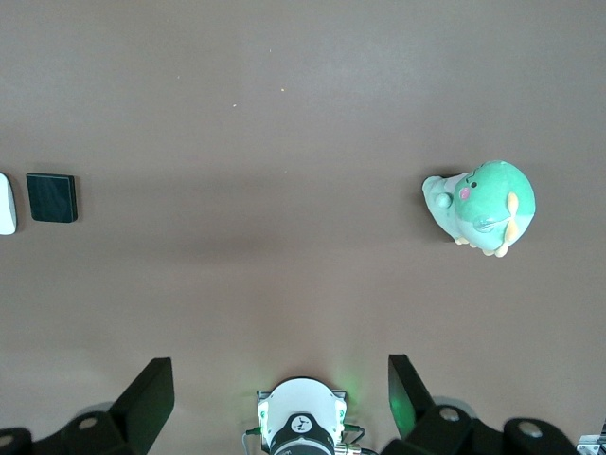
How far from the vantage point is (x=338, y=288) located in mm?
707

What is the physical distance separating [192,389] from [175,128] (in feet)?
1.750

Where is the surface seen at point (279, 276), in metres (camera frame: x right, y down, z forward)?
(-0.048, 0.090, 0.697)

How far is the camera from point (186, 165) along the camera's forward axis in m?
0.632

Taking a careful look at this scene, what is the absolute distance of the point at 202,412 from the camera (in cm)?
79.3

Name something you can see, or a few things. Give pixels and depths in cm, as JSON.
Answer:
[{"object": "mouse", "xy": [6, 203], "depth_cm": 63.5}, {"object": "green plush dinosaur", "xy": [484, 206], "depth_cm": 48.4}, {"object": "phone", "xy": [51, 197], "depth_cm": 62.9}]

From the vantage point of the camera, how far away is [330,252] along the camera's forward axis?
2.245 ft

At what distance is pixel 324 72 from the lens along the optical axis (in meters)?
0.591

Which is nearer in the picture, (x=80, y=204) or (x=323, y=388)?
(x=80, y=204)

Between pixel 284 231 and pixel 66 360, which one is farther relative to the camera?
pixel 66 360

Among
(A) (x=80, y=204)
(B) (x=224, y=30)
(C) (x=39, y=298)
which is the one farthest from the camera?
(C) (x=39, y=298)

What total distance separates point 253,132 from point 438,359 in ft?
1.923

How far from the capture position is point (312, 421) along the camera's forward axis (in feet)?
2.223

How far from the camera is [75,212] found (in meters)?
0.648

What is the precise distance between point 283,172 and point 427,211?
26.9cm

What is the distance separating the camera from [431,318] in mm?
729

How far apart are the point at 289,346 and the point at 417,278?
0.948 ft

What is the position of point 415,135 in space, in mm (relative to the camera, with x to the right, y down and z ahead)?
(187, -160, 622)
